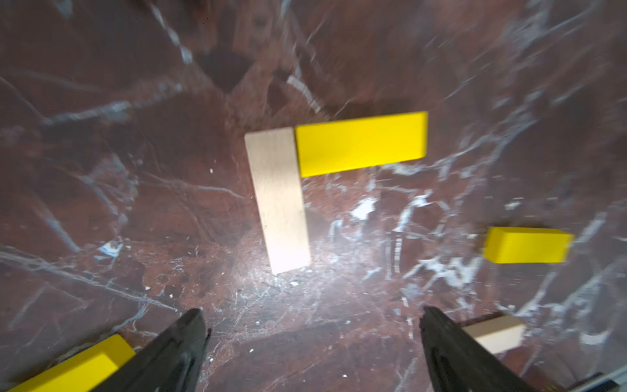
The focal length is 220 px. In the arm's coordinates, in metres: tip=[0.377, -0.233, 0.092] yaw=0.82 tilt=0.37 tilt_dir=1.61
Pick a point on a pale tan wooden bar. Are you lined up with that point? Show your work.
Pale tan wooden bar: pixel (279, 200)
Where the gripper would land: (289, 254)
Offset right in the picture ≈ -0.006 m
Offset up in the picture ≈ 0.037 m
Picture right, in the arm's axes = (cos(yaw), sin(yaw)) = (cos(0.82), sin(0.82)) = (0.682, 0.731)
Picture up, in the arm's axes = (-sin(yaw), cos(yaw)) = (-0.731, 0.682)
Move = offset right × picture right + offset up × picture up = -0.006 × (0.682, 0.731) + 0.037 × (-0.731, 0.682) = (-0.031, 0.021) m
Goal = tip + move = (0.377, -0.233) + (-0.031, 0.021) = (0.346, -0.212) m
Distance to move = √((-0.031)² + 0.021²) = 0.037 m
Lined up (within 0.02 m)? 0.037 ≥ 0.02, so no
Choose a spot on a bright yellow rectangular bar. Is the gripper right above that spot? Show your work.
Bright yellow rectangular bar: pixel (362, 145)
Where the gripper would land: (289, 254)
Offset right in the picture ≈ 0.048 m
Offset up in the picture ≈ 0.070 m
Picture right, in the arm's axes = (cos(yaw), sin(yaw)) = (cos(0.82), sin(0.82)) = (0.682, 0.731)
Picture up, in the arm's axes = (-sin(yaw), cos(yaw)) = (-0.731, 0.682)
Move = offset right × picture right + offset up × picture up = 0.048 × (0.682, 0.731) + 0.070 × (-0.731, 0.682) = (-0.018, 0.083) m
Goal = tip + move = (0.377, -0.233) + (-0.018, 0.083) = (0.359, -0.150) m
Distance to move = √((-0.018)² + 0.083²) = 0.085 m
Lined up (within 0.02 m)? 0.085 ≥ 0.02, so no
